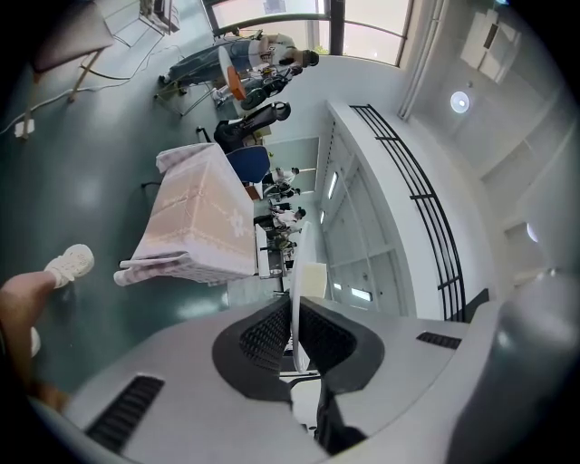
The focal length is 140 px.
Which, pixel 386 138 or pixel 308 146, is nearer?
pixel 386 138

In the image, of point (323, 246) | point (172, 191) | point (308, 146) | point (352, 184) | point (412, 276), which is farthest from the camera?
point (323, 246)

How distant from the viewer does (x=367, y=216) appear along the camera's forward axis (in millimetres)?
2694

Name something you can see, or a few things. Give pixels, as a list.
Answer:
- plate (296, 264)

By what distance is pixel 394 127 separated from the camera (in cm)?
244.9

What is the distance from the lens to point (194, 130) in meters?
1.177

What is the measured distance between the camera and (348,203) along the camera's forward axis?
3575 mm

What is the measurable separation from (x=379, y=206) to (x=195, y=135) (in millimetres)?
2981

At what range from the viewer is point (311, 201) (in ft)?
17.619

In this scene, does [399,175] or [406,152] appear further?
[406,152]

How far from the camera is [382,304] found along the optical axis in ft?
7.565

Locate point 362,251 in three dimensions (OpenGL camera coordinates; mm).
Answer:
(1771, -526, -3118)

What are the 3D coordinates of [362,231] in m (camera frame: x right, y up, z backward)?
(1.683, -0.032, -2.981)

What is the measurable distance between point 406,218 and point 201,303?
2617mm

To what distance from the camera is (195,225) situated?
415mm

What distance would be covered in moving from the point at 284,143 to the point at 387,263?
4272 millimetres

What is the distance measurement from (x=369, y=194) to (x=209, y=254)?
9.429 ft

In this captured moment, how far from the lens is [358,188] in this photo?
285.1cm
